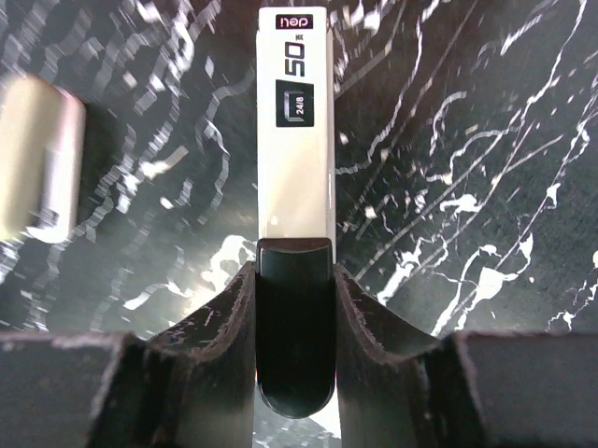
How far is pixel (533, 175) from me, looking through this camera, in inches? Maybe 8.2 inches.
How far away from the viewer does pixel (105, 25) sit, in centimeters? Looks like 25.7 centimeters.
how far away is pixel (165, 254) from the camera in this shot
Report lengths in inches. Around 9.8 inches.
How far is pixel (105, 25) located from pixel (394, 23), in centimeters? Around 20.1 centimeters.
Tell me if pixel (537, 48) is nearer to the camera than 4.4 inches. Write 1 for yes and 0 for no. 0
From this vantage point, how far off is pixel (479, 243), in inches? Depth: 8.4 inches.
